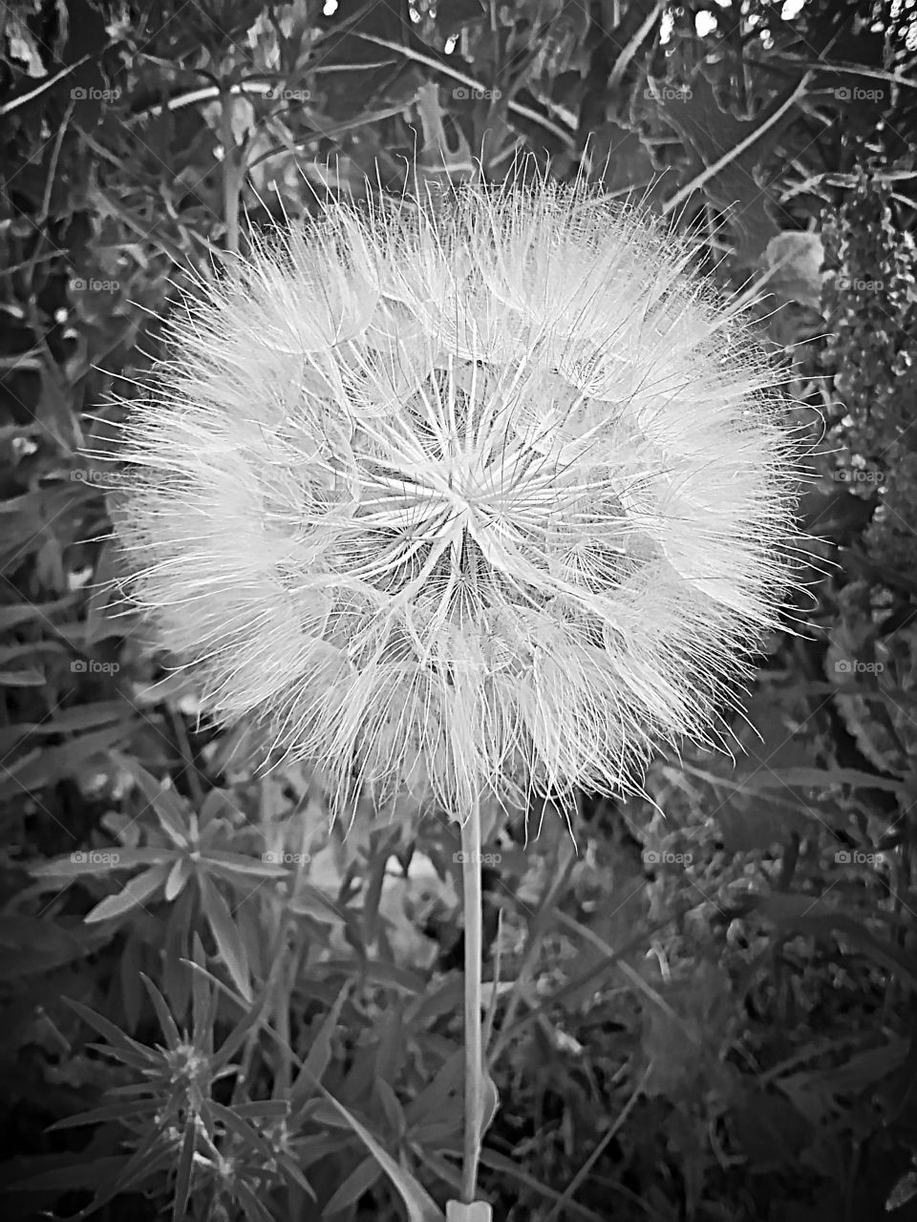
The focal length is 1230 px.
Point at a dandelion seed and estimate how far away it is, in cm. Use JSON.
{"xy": [465, 494], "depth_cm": 13.9}
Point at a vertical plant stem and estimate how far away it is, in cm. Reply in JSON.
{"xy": [472, 1002], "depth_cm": 15.8}
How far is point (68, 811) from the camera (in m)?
0.17
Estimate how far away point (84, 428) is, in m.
0.17
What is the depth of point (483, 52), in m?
0.16
